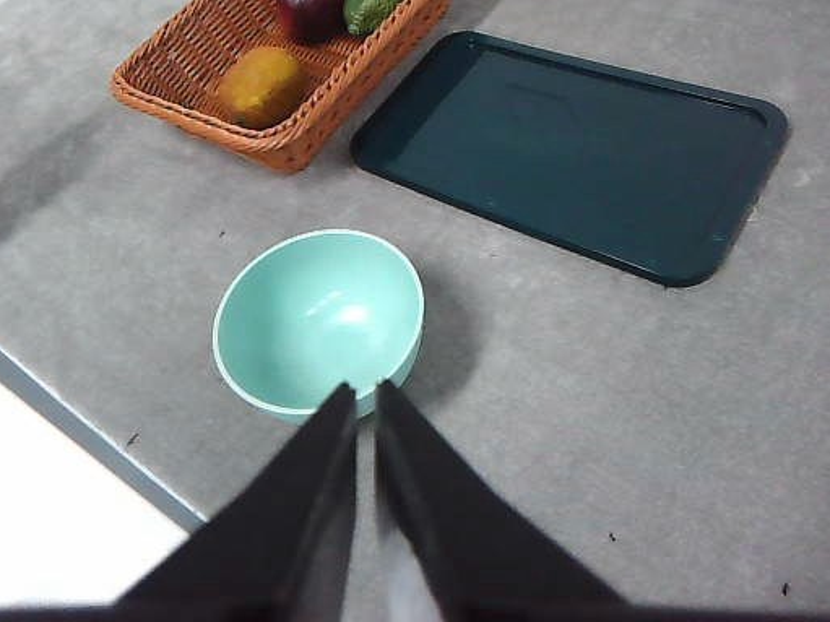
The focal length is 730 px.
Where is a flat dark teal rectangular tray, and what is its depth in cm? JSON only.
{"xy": [577, 153], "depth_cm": 50.3}
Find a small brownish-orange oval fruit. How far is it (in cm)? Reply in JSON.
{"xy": [263, 86], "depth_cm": 54.7}
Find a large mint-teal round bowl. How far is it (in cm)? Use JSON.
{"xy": [319, 317], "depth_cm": 45.3}
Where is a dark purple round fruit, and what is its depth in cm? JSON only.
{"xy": [309, 0], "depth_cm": 59.6}
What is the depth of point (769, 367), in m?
0.386
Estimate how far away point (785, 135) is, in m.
0.471
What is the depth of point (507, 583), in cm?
6.9
